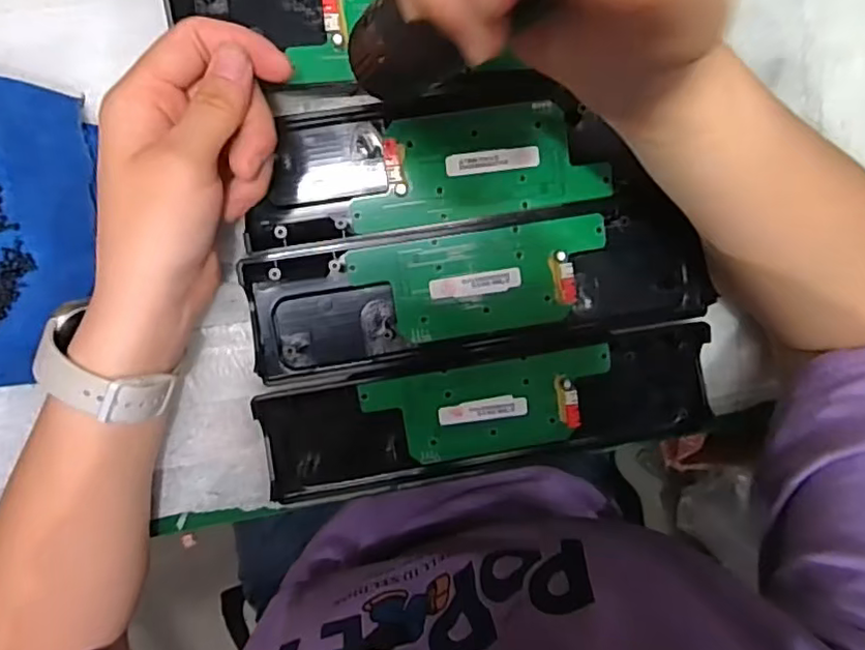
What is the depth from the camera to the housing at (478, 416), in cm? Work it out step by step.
Edge pixels: (267, 447), (699, 366)
True size across the view ≈ 24.3 cm
Size in pixels = √((699 − 267)² + (447 − 366)²) = 440 px
Focal length ≈ 630 px
Distance = focal length × true size ÷ size in pixels = 630 × 24.3 ÷ 440 = 34.8 cm
